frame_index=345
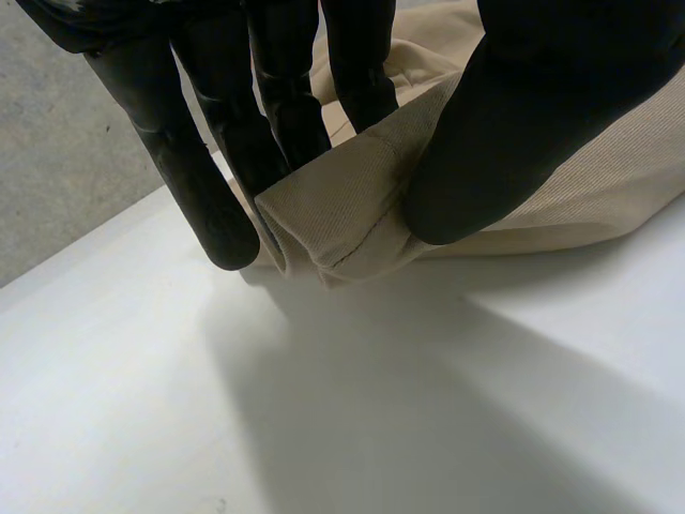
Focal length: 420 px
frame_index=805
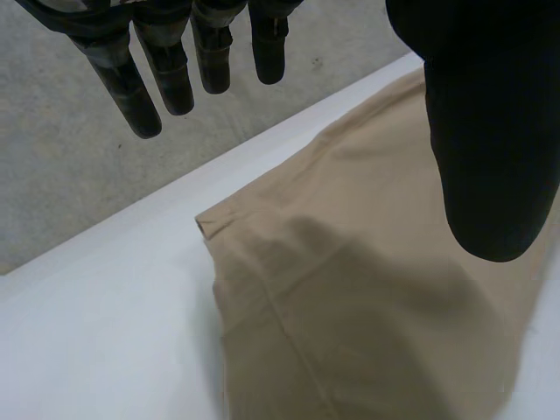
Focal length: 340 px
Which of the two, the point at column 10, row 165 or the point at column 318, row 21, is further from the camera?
The point at column 318, row 21
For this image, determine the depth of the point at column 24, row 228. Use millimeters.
575 mm
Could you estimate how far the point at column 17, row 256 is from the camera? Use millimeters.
581 mm
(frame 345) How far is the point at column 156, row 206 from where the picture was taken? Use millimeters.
493 mm
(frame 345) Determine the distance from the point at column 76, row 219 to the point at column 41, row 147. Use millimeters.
98 mm
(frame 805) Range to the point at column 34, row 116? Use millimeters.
539 mm
